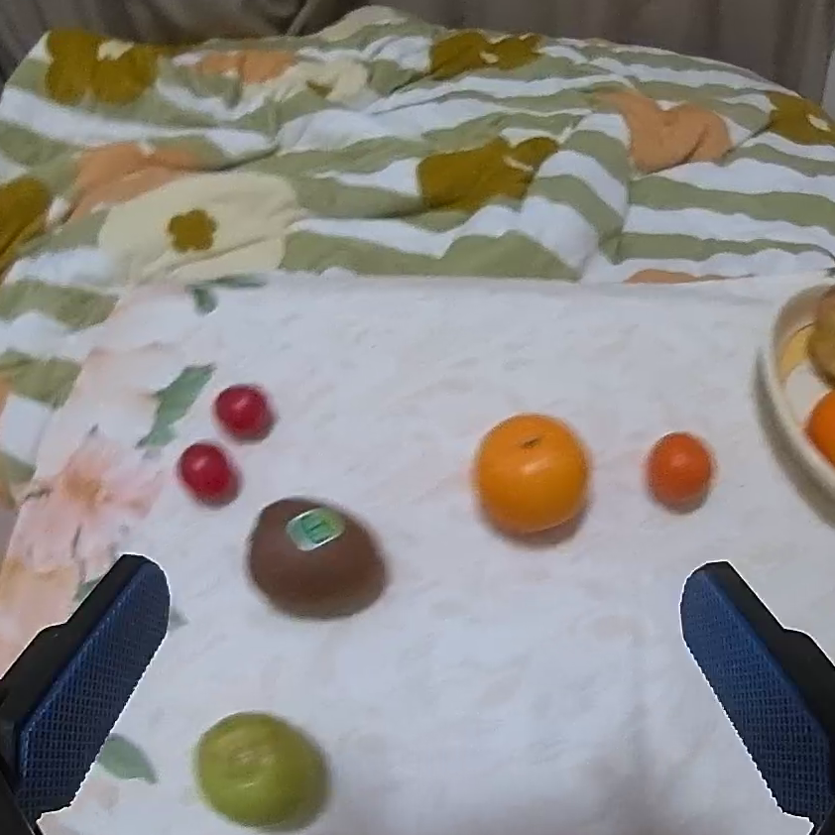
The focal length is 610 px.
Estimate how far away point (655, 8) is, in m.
1.178
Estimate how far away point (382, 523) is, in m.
0.313
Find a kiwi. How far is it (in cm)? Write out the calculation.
Location: (313, 557)
Edge pixels: (247, 557), (382, 557)
Span in pixels = 382 - 247 = 135 px
Real span ≈ 6.3 cm
Distance = focal length × real span / span in pixels = 610 × 6.3 / 135 = 28.5 cm
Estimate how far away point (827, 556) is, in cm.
28.1
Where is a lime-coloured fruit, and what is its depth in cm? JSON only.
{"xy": [259, 772], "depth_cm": 19.6}
